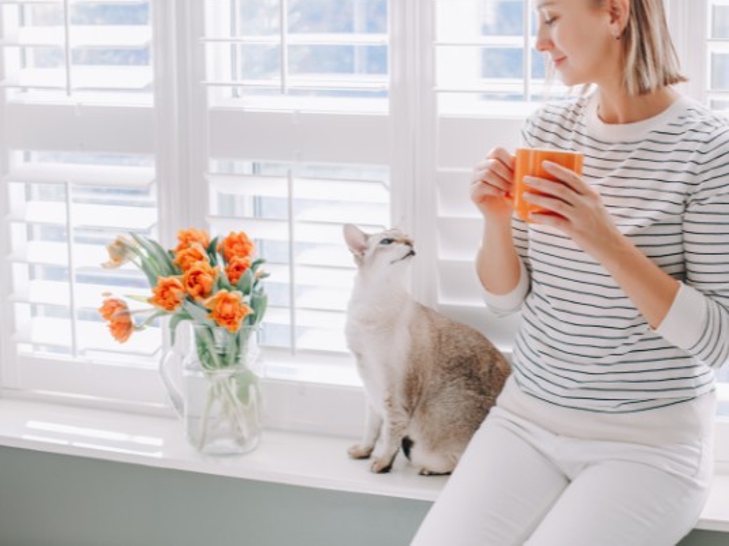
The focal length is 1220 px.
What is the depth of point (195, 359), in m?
2.059
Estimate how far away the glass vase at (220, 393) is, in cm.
208.6
